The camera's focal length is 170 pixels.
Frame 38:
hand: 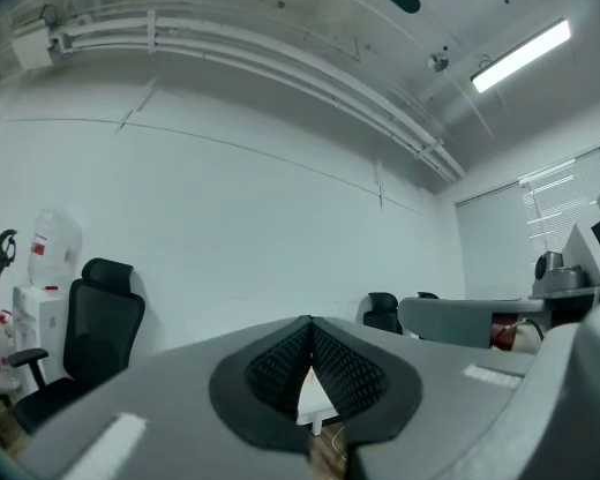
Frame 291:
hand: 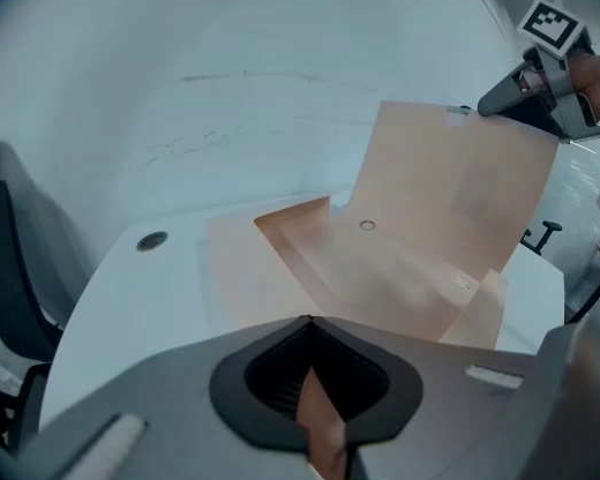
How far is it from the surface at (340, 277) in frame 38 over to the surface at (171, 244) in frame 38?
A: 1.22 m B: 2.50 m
A: 1.22 m

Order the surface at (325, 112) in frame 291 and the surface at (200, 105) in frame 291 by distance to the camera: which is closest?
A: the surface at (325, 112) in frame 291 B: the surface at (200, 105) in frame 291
B: the surface at (200, 105) in frame 291

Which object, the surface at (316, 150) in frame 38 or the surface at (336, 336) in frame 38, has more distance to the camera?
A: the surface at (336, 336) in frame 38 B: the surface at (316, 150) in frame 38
B: the surface at (316, 150) in frame 38

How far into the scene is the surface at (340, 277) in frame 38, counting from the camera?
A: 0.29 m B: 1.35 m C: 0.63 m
B: 1.35 m

